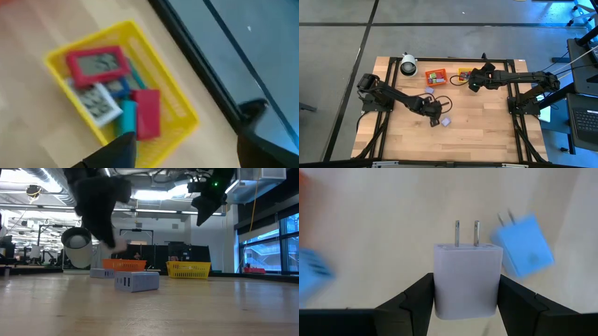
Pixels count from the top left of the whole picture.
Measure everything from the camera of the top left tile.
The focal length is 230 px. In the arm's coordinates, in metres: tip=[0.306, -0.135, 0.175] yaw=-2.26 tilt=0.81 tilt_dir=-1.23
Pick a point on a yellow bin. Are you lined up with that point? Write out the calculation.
Yellow bin: pixel (122, 97)
Where the gripper would land if lowered straight down: (98, 161)
Offset right in the picture ≈ 0.016 m
Offset up in the picture ≈ 0.074 m
Picture right, in the arm's axes = (cos(yaw), sin(yaw)) = (cos(-2.26), sin(-2.26)) = (-0.636, -0.772)
Picture up, in the arm's axes = (-sin(yaw), cos(yaw)) = (0.772, -0.636)
Move = offset right · picture right + offset up · picture up = 0.016 · (-0.636, -0.772) + 0.074 · (0.772, -0.636) = (0.047, -0.059) m
New position = tip + move = (0.306, -0.135) + (0.047, -0.059) = (0.353, -0.194) m
Length of the move = √(0.047² + (-0.059)²) = 0.075 m
Lined up (within 0.02 m)? 0.075 ≥ 0.02, so no
